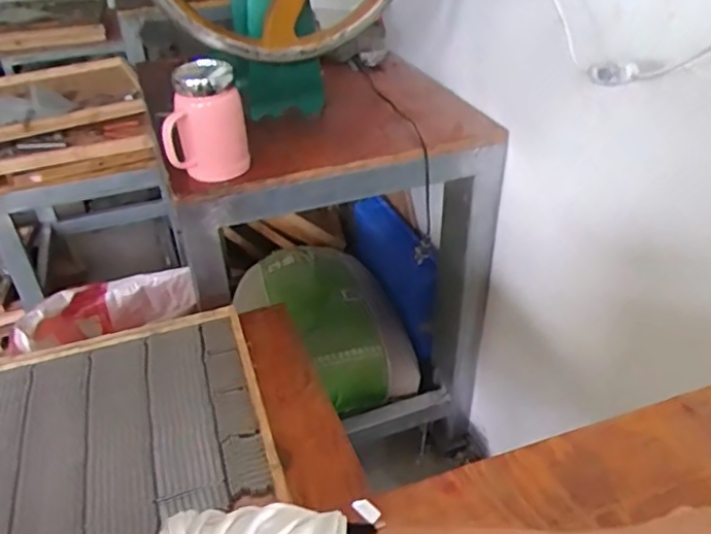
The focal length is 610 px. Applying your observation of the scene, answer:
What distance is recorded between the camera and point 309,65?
0.881 m

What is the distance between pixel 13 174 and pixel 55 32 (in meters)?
0.864

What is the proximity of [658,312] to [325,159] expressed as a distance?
50.8 cm

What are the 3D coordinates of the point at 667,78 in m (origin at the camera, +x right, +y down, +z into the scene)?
(0.328, -0.198, 0.640)

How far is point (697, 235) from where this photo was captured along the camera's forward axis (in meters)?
0.746

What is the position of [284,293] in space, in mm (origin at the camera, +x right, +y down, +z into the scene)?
(-153, 57, 1321)

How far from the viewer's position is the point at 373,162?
87.2cm

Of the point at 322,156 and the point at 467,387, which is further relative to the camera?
the point at 467,387

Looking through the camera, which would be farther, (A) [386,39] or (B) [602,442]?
(A) [386,39]

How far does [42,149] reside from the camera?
4.271 ft

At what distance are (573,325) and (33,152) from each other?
3.732 ft

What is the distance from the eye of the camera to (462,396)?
121.7 centimetres

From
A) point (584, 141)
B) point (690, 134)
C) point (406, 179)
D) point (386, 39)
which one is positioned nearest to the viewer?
point (690, 134)

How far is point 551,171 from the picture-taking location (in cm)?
88.5

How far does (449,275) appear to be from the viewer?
1130 mm

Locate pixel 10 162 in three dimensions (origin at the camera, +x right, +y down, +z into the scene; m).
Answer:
(-0.703, -0.213, 1.243)

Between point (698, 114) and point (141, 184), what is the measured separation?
1103 millimetres

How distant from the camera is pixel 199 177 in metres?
0.816

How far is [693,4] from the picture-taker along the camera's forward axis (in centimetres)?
59.0

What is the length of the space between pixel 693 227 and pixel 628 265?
122mm

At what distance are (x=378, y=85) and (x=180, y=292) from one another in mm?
518

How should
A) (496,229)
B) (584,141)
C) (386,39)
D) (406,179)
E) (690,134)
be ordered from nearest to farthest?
(690,134) → (584,141) → (406,179) → (496,229) → (386,39)

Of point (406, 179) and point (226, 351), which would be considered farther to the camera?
point (406, 179)
